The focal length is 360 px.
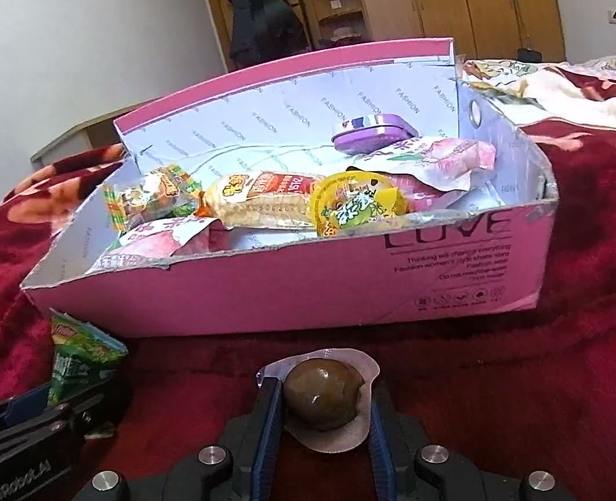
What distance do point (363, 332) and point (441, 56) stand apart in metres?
0.19

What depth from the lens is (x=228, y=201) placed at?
0.20 metres

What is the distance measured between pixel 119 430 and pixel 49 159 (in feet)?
5.51

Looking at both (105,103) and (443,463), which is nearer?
(443,463)

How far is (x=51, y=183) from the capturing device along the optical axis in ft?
1.40

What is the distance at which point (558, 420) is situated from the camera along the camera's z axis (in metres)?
0.08

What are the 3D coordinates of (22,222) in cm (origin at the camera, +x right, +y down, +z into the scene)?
(-37.6, -5.2, 35.9)

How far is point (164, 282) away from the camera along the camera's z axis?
0.14 metres

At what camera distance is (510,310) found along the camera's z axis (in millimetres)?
127

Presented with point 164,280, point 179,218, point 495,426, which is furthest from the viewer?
point 179,218

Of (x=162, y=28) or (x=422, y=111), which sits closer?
(x=422, y=111)

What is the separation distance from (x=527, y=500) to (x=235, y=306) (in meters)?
0.12

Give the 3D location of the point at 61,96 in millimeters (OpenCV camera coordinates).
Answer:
(-1284, -850, 1418)

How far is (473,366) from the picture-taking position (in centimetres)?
11.4

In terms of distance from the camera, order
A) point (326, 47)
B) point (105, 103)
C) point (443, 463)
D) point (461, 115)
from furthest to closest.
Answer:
point (326, 47) > point (105, 103) > point (461, 115) > point (443, 463)

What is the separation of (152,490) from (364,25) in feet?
10.81

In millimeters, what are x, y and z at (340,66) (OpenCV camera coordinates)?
(21, -129, 224)

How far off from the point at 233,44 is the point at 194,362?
3.58m

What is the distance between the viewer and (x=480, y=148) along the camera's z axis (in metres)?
0.17

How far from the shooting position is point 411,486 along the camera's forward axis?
6.3 cm

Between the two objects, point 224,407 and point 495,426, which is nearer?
point 495,426

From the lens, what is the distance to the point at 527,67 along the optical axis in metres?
0.73

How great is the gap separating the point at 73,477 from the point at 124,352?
0.233ft
